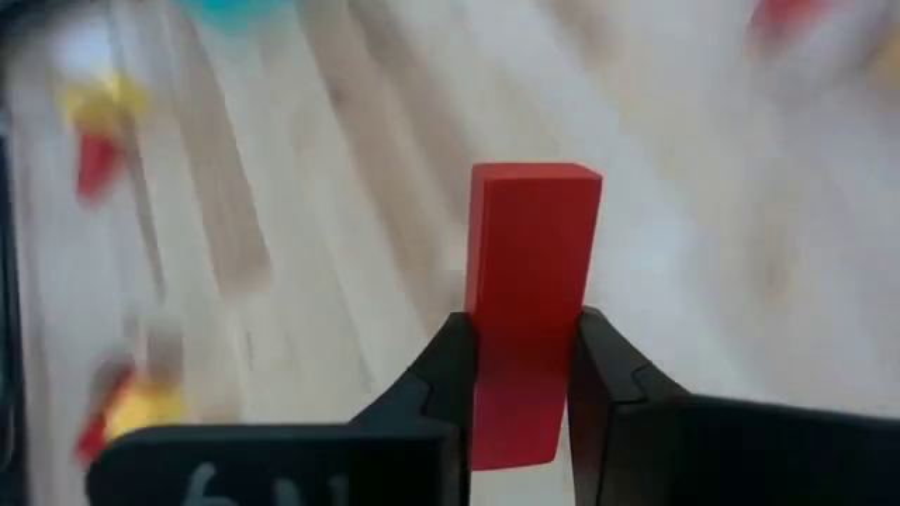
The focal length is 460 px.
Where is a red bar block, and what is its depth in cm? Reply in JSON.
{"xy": [536, 198], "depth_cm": 8.7}
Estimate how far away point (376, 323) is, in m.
0.303
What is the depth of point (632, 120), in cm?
30.1
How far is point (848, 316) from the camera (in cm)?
23.9
